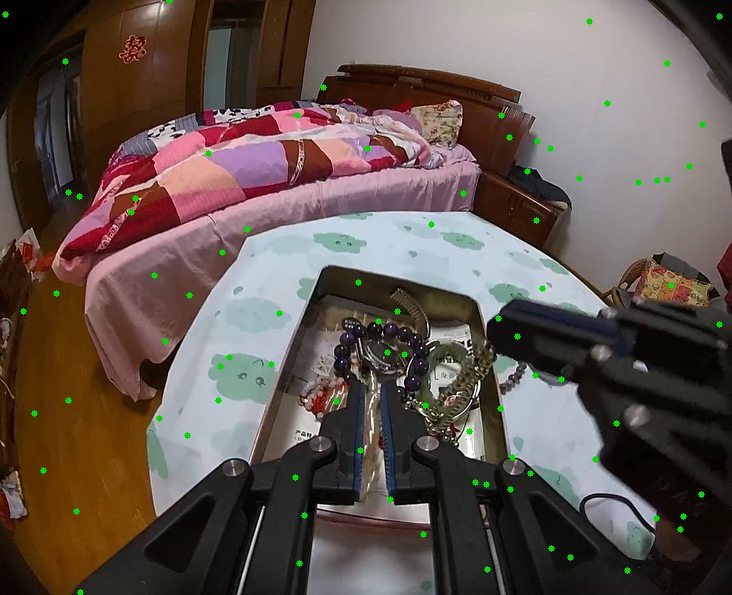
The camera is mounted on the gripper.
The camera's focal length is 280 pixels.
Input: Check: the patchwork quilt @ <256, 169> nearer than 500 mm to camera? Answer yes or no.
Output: no
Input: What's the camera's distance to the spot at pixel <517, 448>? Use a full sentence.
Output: In camera coordinates, the spot at pixel <517, 448> has a depth of 194 mm.
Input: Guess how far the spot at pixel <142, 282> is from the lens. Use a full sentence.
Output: From the viewpoint of this photo, the spot at pixel <142, 282> is 541 mm away.
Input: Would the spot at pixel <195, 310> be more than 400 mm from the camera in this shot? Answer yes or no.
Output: yes
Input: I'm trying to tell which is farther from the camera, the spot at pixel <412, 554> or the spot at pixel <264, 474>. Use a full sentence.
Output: Seen from the camera, of the spot at pixel <412, 554> and the spot at pixel <264, 474> the further one is the spot at pixel <412, 554>.
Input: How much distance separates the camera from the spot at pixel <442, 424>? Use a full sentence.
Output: In this image, the depth of the spot at pixel <442, 424> is roughly 185 mm.
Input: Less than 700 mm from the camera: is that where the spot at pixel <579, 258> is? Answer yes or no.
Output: no
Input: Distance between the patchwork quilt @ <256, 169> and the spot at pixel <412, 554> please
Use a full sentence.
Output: A straight line from the patchwork quilt @ <256, 169> to the spot at pixel <412, 554> would be 905 mm long.
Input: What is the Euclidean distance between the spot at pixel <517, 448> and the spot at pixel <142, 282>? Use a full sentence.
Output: The estimated distance from the spot at pixel <142, 282> to the spot at pixel <517, 448> is 804 mm.
